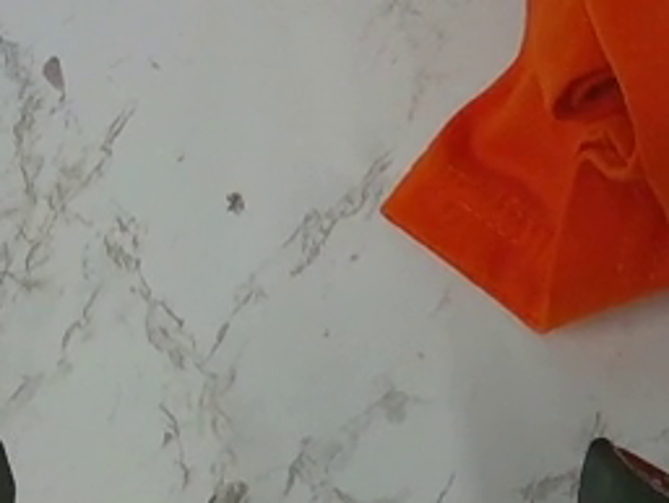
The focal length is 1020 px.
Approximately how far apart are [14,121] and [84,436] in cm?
11.8

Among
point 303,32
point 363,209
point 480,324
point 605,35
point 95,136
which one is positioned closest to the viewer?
point 605,35

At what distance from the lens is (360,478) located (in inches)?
9.49

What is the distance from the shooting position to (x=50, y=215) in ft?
1.039

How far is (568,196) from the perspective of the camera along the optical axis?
219 mm

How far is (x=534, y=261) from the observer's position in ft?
0.775

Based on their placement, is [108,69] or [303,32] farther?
[108,69]

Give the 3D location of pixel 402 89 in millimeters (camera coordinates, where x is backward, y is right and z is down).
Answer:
(-278, 18, -43)

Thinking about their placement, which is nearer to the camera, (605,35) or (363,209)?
(605,35)

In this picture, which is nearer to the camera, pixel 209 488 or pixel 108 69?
pixel 209 488

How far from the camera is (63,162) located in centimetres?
32.2

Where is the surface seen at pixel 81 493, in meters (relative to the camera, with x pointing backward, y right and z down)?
(-0.273, -0.069, 0.067)

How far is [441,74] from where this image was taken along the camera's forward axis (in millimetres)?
274

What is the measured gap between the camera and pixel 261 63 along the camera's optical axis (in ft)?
0.992

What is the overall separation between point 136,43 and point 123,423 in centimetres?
12.4

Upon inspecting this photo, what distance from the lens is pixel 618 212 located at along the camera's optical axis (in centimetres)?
21.5

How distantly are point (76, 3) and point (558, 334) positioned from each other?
205mm

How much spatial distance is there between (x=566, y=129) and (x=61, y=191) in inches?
6.52

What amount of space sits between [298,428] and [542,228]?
0.254 feet

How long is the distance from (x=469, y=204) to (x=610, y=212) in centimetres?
4.2

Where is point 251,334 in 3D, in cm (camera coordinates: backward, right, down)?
(-26.9, -2.2, 2.2)

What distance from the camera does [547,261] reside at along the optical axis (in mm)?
228

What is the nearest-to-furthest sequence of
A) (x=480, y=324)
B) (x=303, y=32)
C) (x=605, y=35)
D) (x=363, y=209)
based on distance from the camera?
(x=605, y=35)
(x=480, y=324)
(x=363, y=209)
(x=303, y=32)
